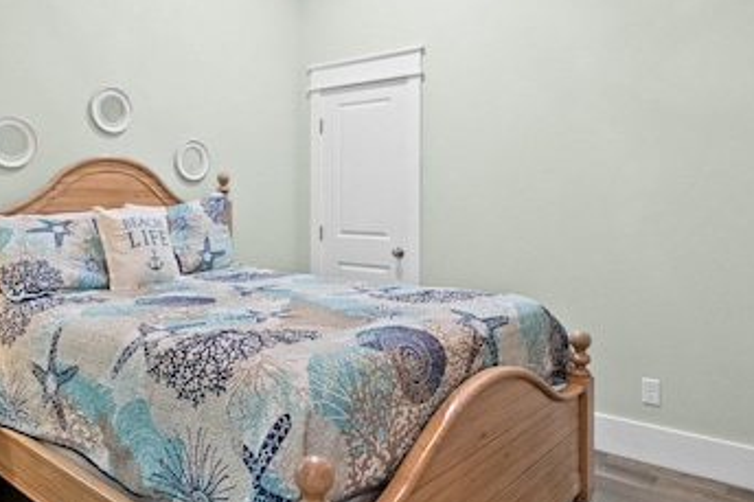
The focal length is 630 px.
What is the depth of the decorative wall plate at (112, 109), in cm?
340.0
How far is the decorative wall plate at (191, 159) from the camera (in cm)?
382.0
